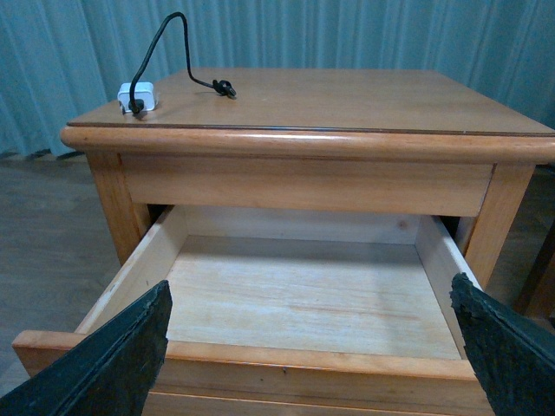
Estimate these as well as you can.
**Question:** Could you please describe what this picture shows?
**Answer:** A piece of wooden furniture has an empty drawer pulled out, with a small white block and a black cable on its top, and dark gripper fingers at the lower corners.

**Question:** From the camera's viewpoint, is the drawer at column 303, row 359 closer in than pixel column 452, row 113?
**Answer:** yes

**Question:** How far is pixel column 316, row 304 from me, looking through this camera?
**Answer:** 40.2 cm

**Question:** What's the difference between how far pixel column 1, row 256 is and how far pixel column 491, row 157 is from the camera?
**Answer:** 62.7 cm

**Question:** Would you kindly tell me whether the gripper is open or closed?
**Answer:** It is open.

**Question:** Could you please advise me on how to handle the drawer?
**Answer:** Push its front gently and evenly near the middle so that it slides in straight.

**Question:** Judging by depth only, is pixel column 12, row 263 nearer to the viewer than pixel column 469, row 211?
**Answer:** no

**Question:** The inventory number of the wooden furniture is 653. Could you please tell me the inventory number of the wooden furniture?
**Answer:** Number 653

